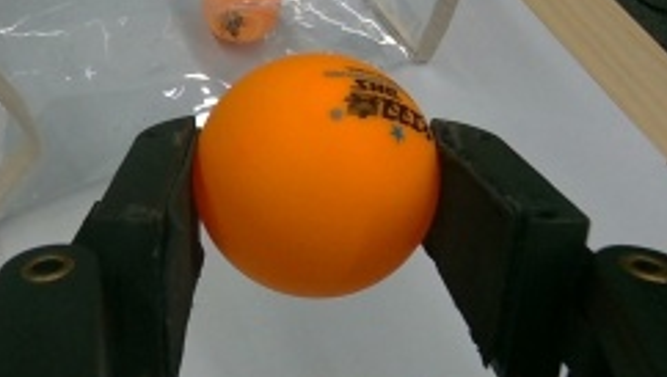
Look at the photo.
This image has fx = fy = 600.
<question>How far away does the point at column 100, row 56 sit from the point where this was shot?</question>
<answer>28.2 cm</answer>
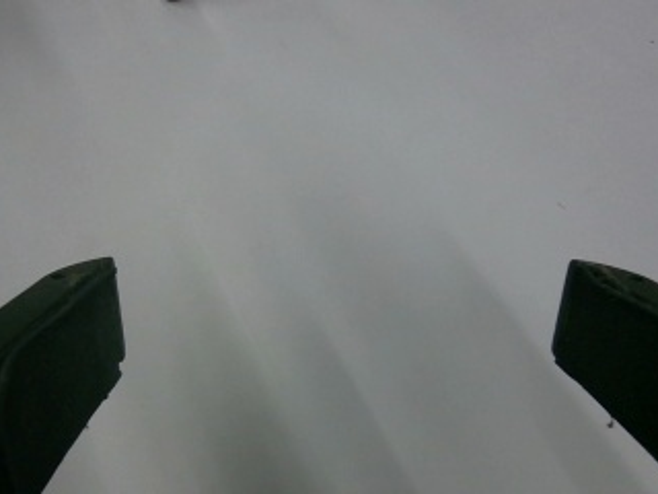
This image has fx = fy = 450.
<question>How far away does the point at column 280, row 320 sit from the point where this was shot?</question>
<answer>15.6 cm</answer>
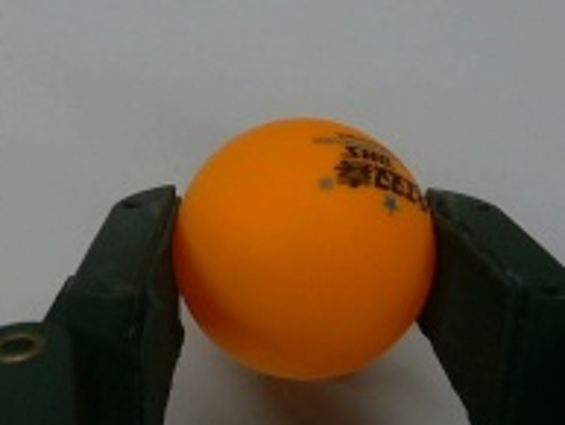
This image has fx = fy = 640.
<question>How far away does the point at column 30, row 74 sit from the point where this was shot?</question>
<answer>15.6 cm</answer>
